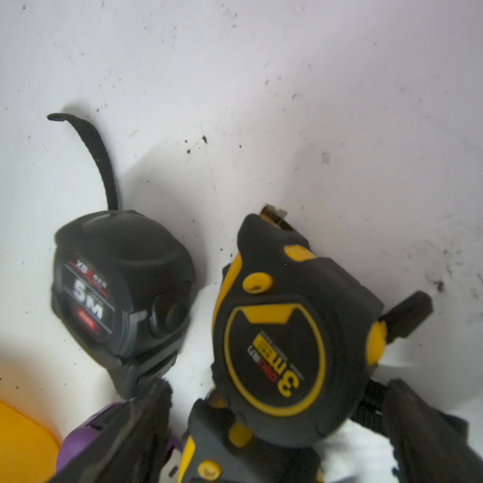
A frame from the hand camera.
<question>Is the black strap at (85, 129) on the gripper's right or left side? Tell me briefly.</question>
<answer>To center on the black strap at (85, 129), the arm must translate left.</answer>
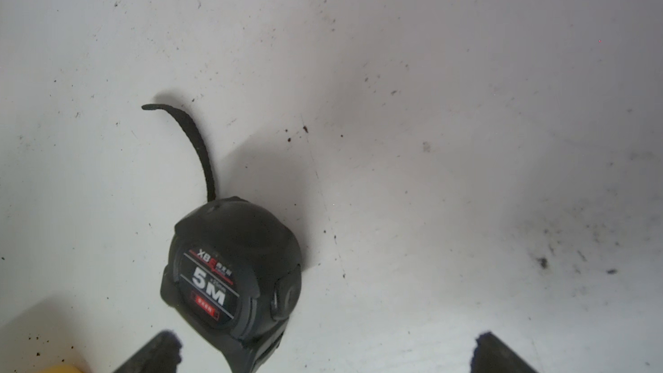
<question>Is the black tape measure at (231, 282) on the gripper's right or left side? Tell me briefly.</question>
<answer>To center on the black tape measure at (231, 282), the arm must translate left.</answer>
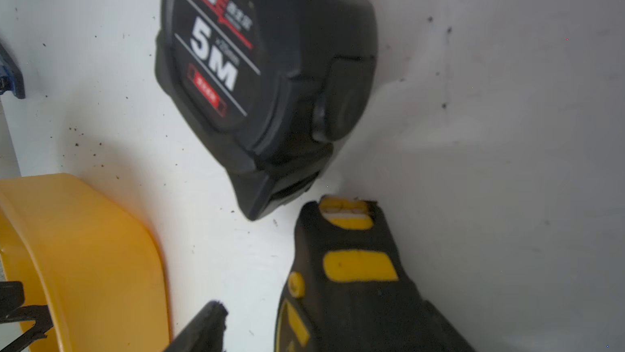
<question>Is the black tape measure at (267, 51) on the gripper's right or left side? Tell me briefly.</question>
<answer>To center on the black tape measure at (267, 51), the arm must translate left.</answer>
